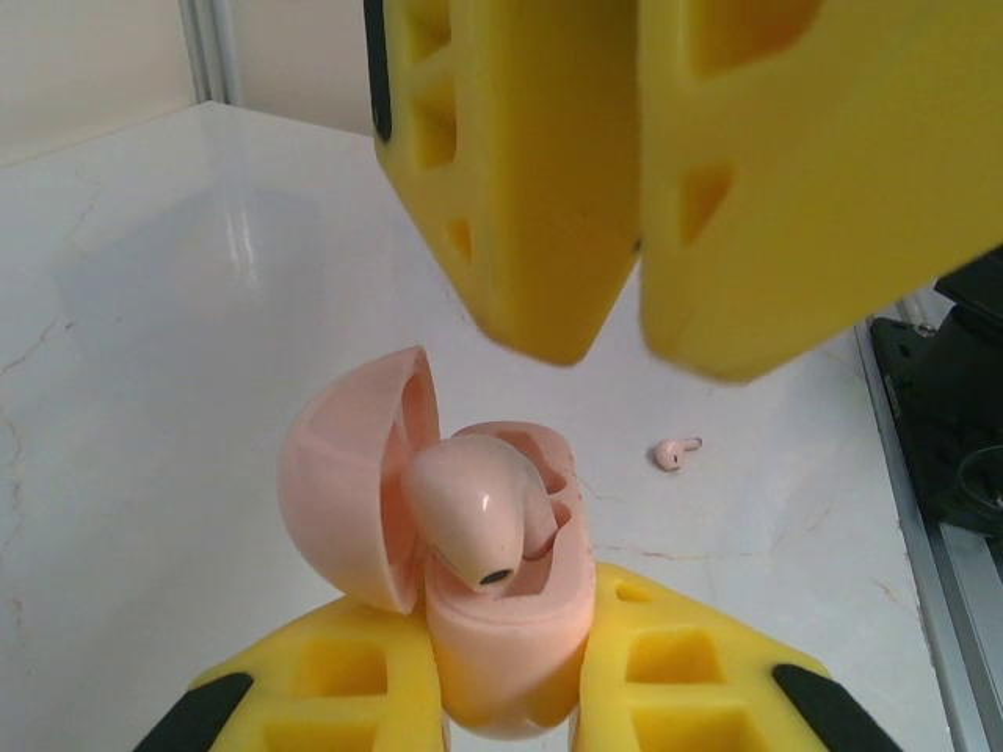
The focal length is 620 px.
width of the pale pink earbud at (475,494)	0.015 metres
